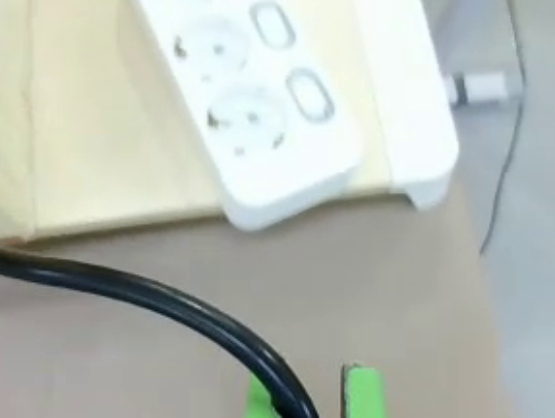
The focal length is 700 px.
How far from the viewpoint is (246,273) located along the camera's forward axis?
0.395 m

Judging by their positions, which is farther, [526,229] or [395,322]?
[526,229]

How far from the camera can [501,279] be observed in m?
1.352

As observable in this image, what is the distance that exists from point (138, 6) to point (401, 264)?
0.207m

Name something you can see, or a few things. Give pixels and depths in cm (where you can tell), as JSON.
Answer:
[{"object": "thin shiny black cable", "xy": [53, 271]}, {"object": "white oblong power strip", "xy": [246, 68], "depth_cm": 33.1}]

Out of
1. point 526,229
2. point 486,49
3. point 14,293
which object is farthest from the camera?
point 486,49

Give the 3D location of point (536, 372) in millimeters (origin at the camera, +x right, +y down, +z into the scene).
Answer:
(517, 326, 1308)

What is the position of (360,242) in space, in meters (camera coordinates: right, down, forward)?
(0.048, 0.020, 0.405)

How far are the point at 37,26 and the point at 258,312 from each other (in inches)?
8.08

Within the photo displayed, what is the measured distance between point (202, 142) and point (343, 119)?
67mm

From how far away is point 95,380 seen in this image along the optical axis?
37.3 centimetres

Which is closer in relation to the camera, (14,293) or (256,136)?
(256,136)

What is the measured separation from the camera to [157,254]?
39.4 centimetres

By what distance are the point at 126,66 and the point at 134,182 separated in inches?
2.63

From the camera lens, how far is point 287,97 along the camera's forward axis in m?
0.328

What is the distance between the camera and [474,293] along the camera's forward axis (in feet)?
1.325

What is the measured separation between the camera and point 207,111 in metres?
0.322

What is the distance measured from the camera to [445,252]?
409mm
